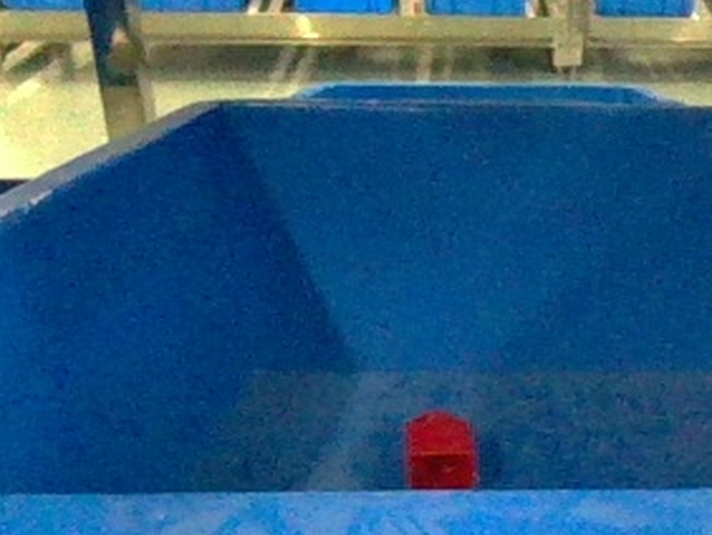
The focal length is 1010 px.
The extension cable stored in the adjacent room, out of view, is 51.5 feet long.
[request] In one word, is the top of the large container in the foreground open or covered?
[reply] Open
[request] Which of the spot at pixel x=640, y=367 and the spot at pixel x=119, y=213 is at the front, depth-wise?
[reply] spot at pixel x=119, y=213
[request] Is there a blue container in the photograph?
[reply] Yes, there is.
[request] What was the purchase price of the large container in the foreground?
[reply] The purchase price cannot be determined from the photograph.
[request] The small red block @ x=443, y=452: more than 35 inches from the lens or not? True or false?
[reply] False.
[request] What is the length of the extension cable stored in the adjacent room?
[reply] The extension cable is 51.5 feet long.
